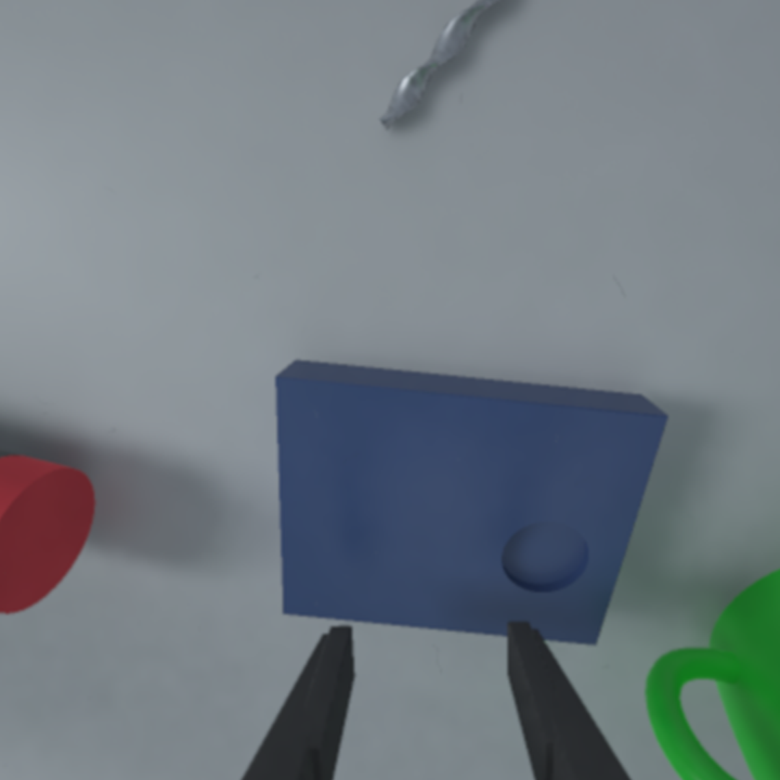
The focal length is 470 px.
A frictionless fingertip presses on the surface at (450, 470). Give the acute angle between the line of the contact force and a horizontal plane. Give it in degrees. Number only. 90
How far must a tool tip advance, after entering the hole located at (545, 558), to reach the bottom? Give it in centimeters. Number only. 0.4
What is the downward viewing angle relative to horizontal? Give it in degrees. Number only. 72
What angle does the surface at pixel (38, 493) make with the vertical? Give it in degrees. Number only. 0
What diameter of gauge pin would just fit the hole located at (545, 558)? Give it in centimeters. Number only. 2.6
